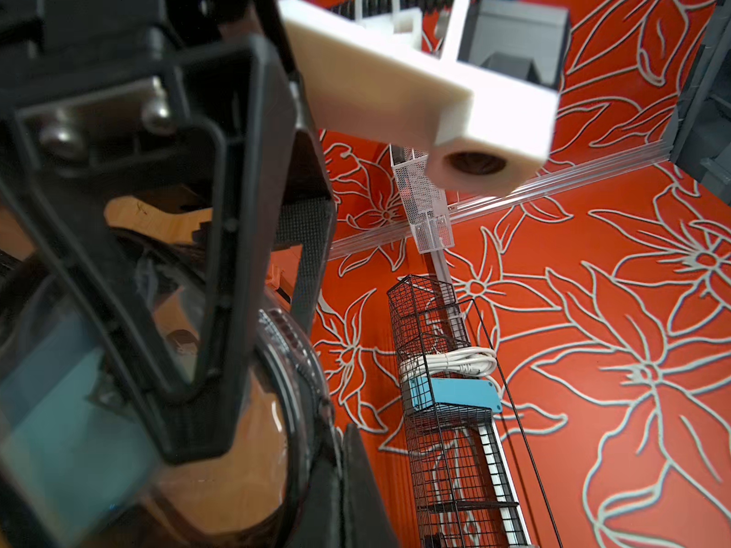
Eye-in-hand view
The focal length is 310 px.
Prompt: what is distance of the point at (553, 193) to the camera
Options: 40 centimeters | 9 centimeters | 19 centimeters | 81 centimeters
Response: 81 centimeters

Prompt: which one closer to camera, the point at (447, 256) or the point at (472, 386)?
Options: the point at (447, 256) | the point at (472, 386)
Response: the point at (472, 386)

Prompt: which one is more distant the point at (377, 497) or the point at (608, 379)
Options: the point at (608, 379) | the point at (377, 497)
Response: the point at (608, 379)

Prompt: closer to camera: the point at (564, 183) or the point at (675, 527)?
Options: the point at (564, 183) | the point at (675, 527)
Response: the point at (675, 527)

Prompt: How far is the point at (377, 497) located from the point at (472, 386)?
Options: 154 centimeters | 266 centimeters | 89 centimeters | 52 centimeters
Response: 52 centimeters

